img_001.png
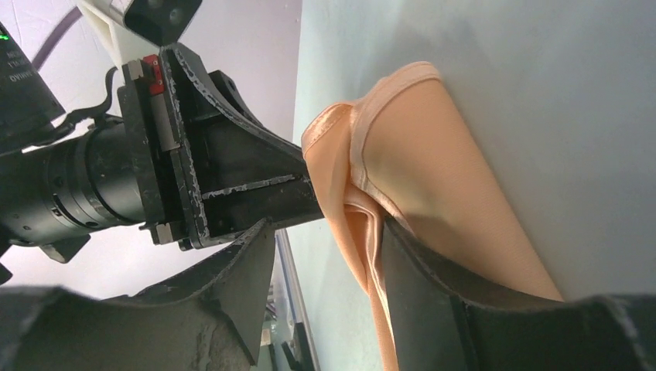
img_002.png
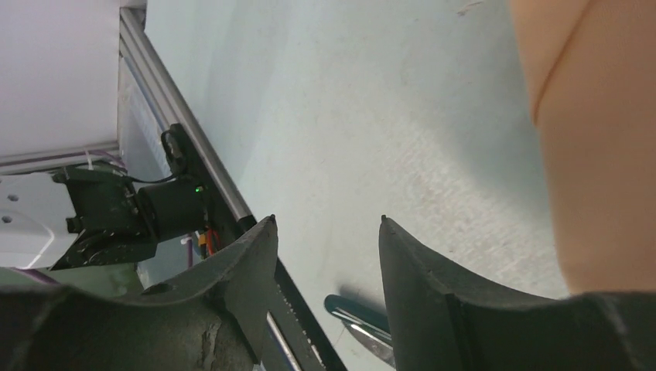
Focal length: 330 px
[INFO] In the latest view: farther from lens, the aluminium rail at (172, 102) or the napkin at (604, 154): aluminium rail
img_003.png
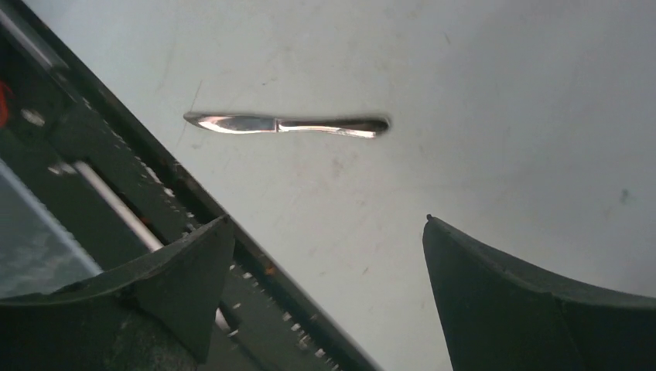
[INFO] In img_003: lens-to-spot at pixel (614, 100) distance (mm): 253
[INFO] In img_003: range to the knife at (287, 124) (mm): 298
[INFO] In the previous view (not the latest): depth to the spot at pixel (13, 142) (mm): 536
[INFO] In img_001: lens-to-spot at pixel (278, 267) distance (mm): 582
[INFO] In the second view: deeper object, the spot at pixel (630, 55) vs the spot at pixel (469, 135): spot at pixel (469, 135)
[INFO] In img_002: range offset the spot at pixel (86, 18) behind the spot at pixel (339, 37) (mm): 249
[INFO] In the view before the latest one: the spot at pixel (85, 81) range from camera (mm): 523
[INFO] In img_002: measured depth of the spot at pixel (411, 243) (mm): 110
